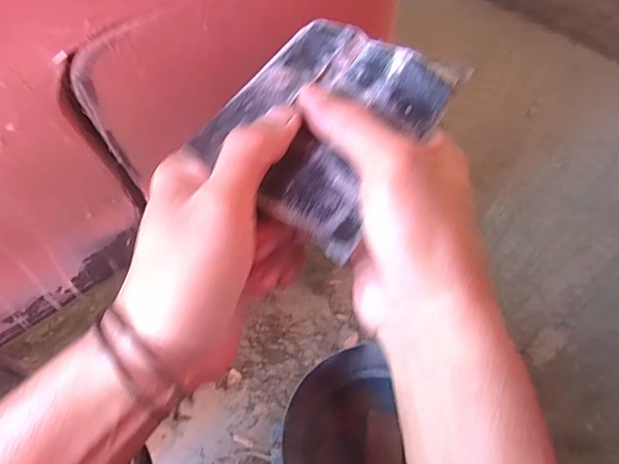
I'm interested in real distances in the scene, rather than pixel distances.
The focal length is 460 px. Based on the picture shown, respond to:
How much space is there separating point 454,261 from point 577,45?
1.459 m

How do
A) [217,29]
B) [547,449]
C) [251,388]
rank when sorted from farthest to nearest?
[251,388] → [217,29] → [547,449]

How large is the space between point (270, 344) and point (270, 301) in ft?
0.307

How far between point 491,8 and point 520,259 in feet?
2.950

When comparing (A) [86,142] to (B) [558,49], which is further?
(B) [558,49]

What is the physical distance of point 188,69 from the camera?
275 millimetres

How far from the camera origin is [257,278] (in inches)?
9.05

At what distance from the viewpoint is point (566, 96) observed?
1.234 meters

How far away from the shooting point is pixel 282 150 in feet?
0.722

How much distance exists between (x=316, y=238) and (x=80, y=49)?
15.3 centimetres

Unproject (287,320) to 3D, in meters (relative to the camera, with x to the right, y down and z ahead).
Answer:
(-0.042, 0.172, 0.895)

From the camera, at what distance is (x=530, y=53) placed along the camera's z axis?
1.331 m

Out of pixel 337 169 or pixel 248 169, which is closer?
pixel 248 169

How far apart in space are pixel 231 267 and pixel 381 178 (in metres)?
0.075

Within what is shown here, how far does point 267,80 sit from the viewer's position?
25.0 centimetres

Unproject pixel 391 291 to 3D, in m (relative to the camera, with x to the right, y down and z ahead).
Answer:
(0.037, 0.027, 0.209)

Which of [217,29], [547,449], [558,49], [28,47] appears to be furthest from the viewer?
[558,49]

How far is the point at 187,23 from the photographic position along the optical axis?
9.97 inches

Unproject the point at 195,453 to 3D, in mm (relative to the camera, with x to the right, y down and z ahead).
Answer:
(-188, 366, 755)

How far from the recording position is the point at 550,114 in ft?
3.936

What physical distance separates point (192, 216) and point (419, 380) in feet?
0.404

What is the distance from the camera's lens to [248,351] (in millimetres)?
856

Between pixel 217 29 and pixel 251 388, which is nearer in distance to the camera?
pixel 217 29
